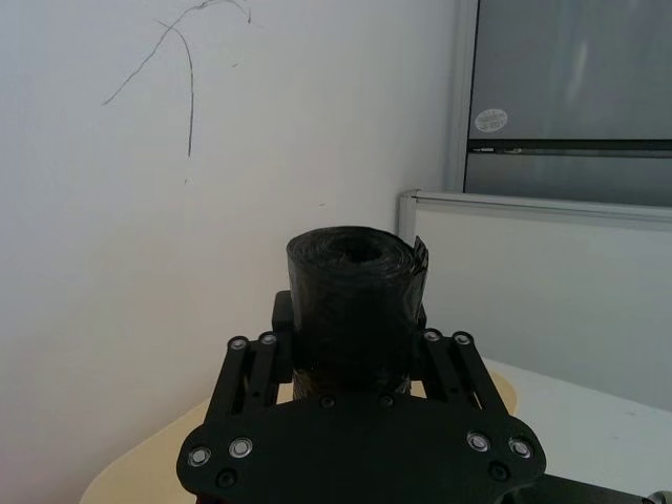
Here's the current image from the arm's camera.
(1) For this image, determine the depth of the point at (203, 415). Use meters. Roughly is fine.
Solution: 0.41
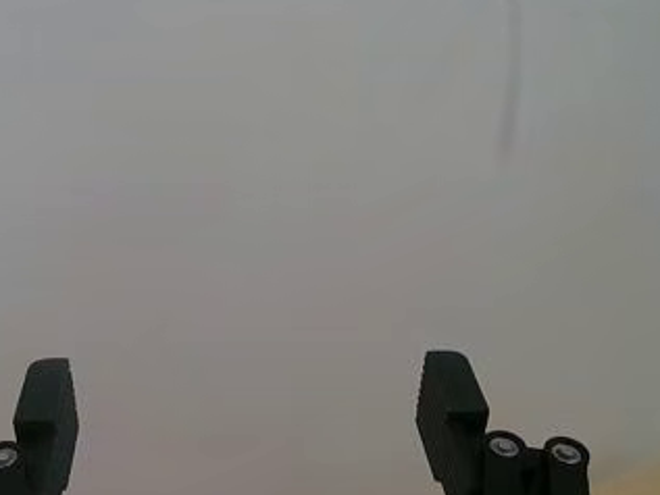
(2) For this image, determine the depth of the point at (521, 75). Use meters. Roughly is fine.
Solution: 0.52
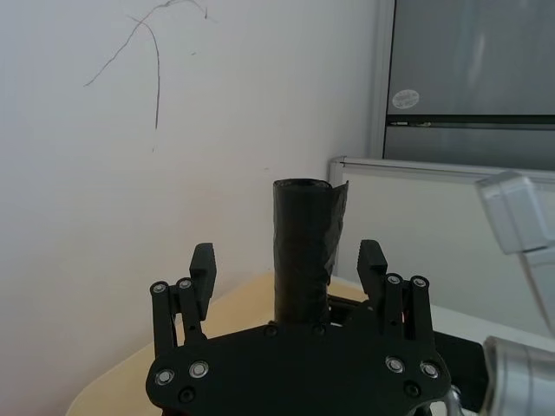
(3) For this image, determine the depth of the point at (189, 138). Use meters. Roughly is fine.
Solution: 0.42
